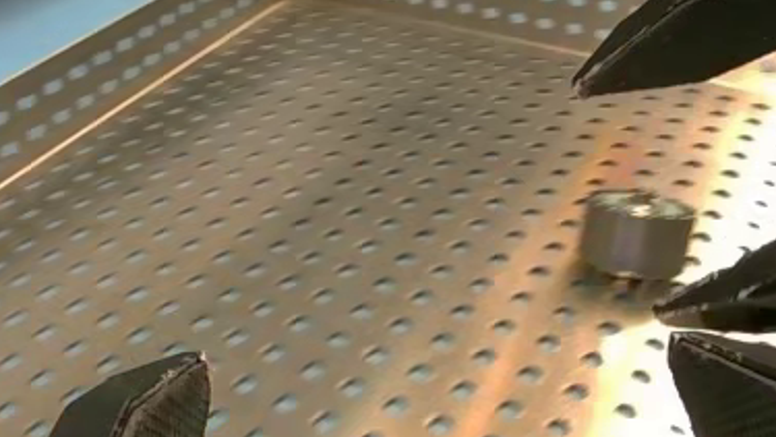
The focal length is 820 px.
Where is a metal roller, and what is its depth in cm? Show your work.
Position in the image: (636, 230)
Edge pixels: (585, 229), (688, 239)
Apparent size = √((688 − 585)² + (239 − 229)²) = 103 px
Physical size ≈ 3.3 cm
Depth = focal length × physical size / apparent size = 820 × 3.3 / 103 = 26.3 cm
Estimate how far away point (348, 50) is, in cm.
41.2
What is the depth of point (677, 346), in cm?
10.7
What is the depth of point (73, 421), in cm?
8.2
